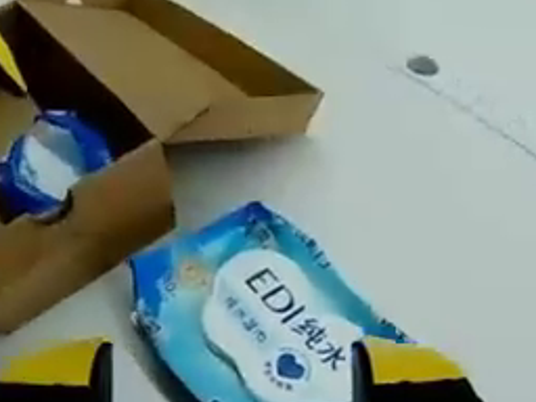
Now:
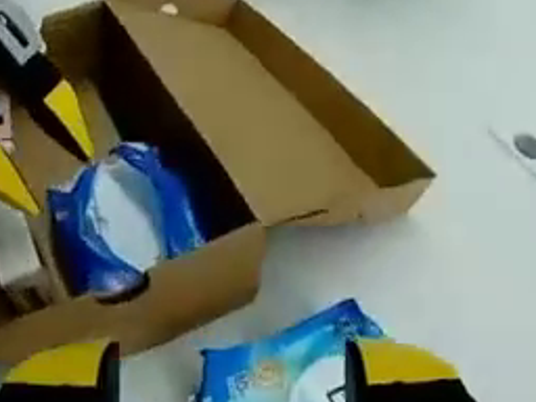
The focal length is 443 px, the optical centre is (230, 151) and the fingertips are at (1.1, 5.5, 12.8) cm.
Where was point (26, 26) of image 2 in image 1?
out of view
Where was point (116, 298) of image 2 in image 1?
[48, 220]
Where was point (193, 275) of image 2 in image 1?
[109, 192]
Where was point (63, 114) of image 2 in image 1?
out of view
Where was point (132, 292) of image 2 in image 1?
[61, 214]
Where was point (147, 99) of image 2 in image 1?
[61, 76]
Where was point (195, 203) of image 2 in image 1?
[110, 146]
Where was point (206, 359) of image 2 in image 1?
[133, 267]
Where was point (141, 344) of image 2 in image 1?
[82, 273]
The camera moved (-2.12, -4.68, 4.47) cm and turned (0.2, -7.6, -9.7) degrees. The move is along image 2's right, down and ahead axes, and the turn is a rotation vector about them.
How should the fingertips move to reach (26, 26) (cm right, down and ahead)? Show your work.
Same point in image 1: out of view, so can't triangulate
Depth ≈ 22.6 cm
Right of the camera ≈ -11.6 cm
Down from the camera ≈ -7.1 cm
Offset = (right, down, depth) - fingertips = (-11.6, -7.1, 22.6) - (1.1, 5.5, 12.8) = (-12.7, -12.6, 9.8) cm
If I closed now, would that point be between the fingertips? no
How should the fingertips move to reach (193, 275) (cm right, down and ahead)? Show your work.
Same point in image 1: (109, 192)
Lens distortion: small
Corrected for the turn = (109, 192) rotated by (-0.2, 7.6, 9.7) degrees = (165, 177)
Shift in y = 177 - 275 = -98 px
Pixels from centre = 177 - 151 = 26 px
Depth = (focal length * move down - pixels from centre * move ahead) / shift = (443 * (-4.68) - 26 * 4.47) / (-98) = (-2073.24 - 116.22) / (-98) = -2189.46 / (-98) = 22.3 cm
Right of the camera ≈ -1.9 cm
Down from the camera ≈ 6.5 cm
Offset = (right, down, depth) - fingertips = (-1.9, 6.5, 22.3) - (1.1, 5.5, 12.8) = (-3.0, 1.0, 9.5) cm
If I closed now, would that point be between the fingertips? no
